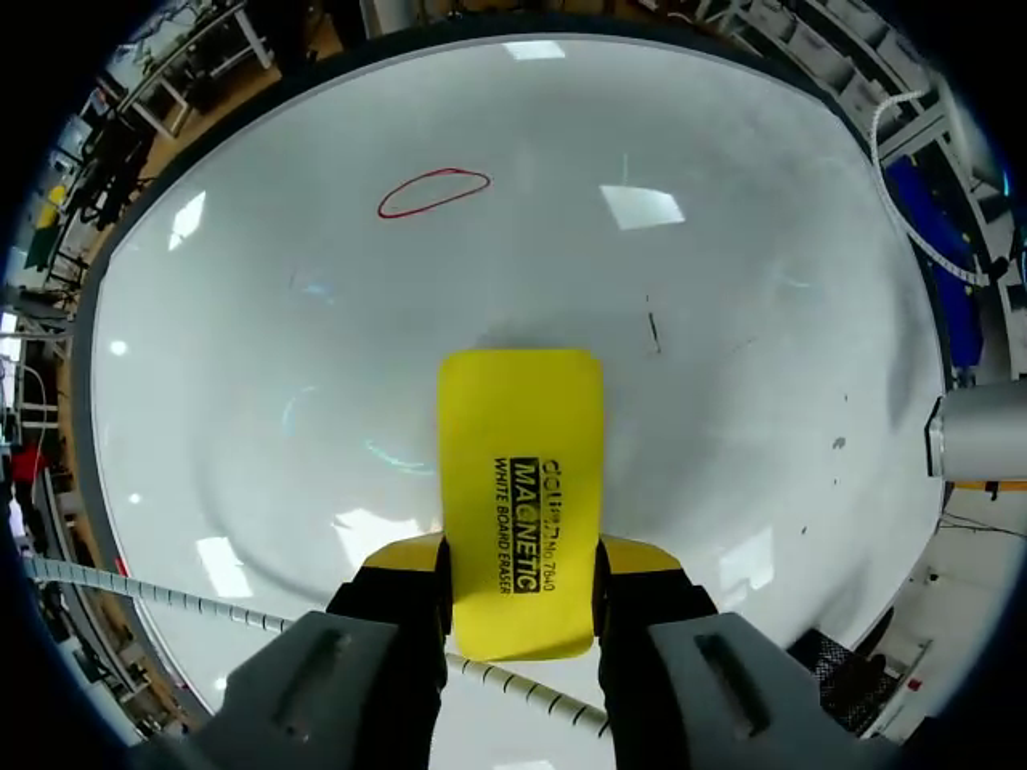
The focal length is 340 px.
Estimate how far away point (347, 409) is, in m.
0.122
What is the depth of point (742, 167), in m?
0.139
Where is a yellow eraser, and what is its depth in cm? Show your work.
Pixel: (519, 409)
Edges: (443, 505), (599, 505)
Size in pixels = 599 - 443 = 156 px
True size: about 4.4 cm
Distance = focal length * true size / size in pixels = 340 * 4.4 / 156 = 9.6 cm
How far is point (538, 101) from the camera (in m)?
0.135
